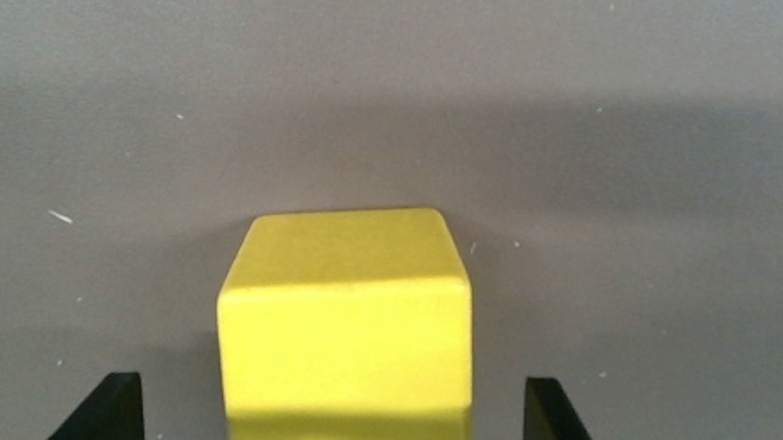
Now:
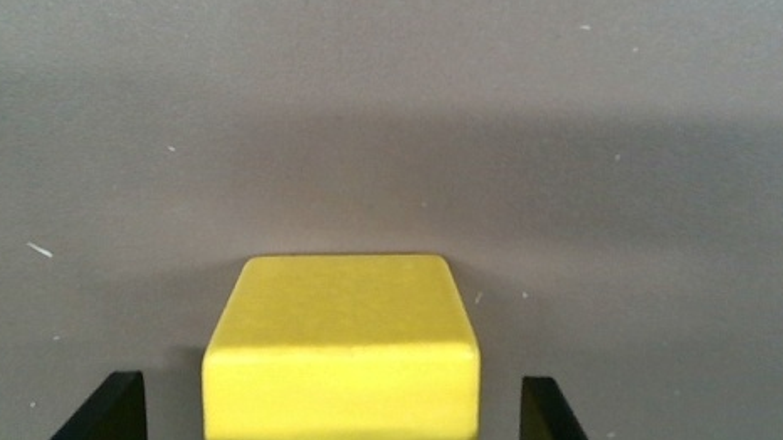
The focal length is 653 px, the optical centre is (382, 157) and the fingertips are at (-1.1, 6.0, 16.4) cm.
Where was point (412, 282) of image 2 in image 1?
[409, 231]
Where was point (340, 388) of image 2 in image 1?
[344, 321]
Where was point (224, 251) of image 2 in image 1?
[233, 210]
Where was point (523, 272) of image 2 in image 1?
[515, 224]
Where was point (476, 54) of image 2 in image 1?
[463, 17]
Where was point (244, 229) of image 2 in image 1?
[251, 189]
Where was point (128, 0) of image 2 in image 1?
out of view
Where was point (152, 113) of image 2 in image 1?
[160, 83]
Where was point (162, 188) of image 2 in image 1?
[172, 154]
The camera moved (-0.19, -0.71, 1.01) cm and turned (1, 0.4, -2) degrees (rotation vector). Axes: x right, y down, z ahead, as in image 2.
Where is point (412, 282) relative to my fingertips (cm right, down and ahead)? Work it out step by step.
In image 1: (409, 231)
Lens distortion: small
Corrected for the turn = (409, 231) rotated by (-1, -0.4, 2) degrees = (402, 243)
Shift in y = 243 − 282 = -39 px
Pixels from centre = 243 − 157 = 86 px
Depth = (focal length × move down − pixels from centre × move ahead) ÷ shift = (653 × (-0.71) − 86 × 1.01) ÷ (-39) = (-463.63 − 86.86) ÷ (-39) = -550.49 ÷ (-39) = 14.1 cm
Right of the camera = (x − centre x) × depth ÷ focal length = (412 − 382) × 14.1 ÷ 653 = 0.6 cm
Down from the camera = (y − centre y) × depth ÷ focal length = (282 − 157) × 14.1 ÷ 653 = 2.7 cm
Offset = (right, down, depth) − fingertips = (0.6, 2.7, 14.1) − (-1.1, 6.0, 16.4) = (1.7, -3.3, -2.3) cm
Would the fingertips close on that exact spot? no
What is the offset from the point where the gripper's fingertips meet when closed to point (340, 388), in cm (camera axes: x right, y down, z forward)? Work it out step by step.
In image 1: (344, 321)
Lens distortion: small
Corrected for the turn = (344, 321) rotated by (-1, -0.4, 2) degrees = (333, 332)
Shift in y = 332 − 388 = -56 px
Pixels from centre = 332 − 157 = 175 px
Depth = (focal length × move down − pixels from centre × move ahead) ÷ shift = (653 × (-0.71) − 175 × 1.01) ÷ (-56) = (-463.63 − 176.75) ÷ (-56) = -640.38 ÷ (-56) = 11.4 cm
Right of the camera = (x − centre x) × depth ÷ focal length = (340 − 382) × 11.4 ÷ 653 = -0.7 cm
Down from the camera = (y − centre y) × depth ÷ focal length = (388 − 157) × 11.4 ÷ 653 = 4.0 cm
Offset = (right, down, depth) − fingertips = (-0.7, 4.0, 11.4) − (-1.1, 6.0, 16.4) = (0.4, -2.0, -5.0) cm
Would the fingertips close on that exact spot? no
